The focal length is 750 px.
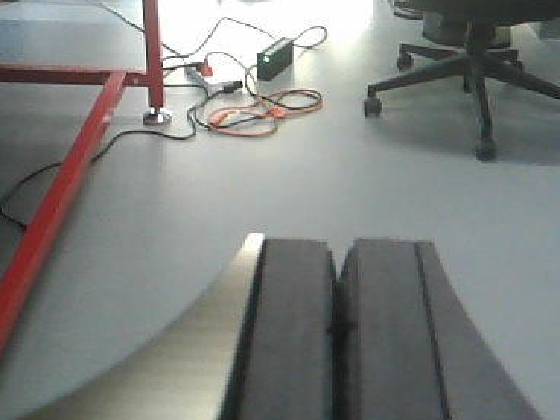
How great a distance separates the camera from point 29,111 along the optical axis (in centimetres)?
214.8

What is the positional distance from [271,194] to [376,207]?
25.5 cm

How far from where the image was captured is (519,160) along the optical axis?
1947mm

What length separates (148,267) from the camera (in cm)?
159.1

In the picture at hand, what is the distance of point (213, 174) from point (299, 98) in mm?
497

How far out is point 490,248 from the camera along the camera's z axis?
64.38 inches

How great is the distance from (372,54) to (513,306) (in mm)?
1283

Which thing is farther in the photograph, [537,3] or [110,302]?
[537,3]

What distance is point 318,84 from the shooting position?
2326 millimetres

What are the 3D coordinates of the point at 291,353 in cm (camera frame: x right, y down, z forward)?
(0.2, 1.8, 9.6)

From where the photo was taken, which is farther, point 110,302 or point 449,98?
point 449,98

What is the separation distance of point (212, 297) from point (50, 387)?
1305 millimetres

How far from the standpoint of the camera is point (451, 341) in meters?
0.10

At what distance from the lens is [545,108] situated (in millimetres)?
2190

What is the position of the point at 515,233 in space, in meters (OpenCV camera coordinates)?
(0.530, 0.054, 1.683)

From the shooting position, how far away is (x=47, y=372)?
4.466 feet

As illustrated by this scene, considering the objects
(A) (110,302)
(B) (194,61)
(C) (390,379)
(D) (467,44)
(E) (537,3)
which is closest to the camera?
(C) (390,379)

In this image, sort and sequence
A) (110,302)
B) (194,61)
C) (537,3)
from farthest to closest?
(194,61)
(537,3)
(110,302)

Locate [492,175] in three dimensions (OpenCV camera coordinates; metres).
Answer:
(0.538, -0.086, 1.882)

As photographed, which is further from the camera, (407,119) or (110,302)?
(407,119)

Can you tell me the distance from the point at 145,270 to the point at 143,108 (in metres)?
0.75

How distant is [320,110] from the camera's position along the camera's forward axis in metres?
2.18

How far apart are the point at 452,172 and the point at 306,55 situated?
0.84m
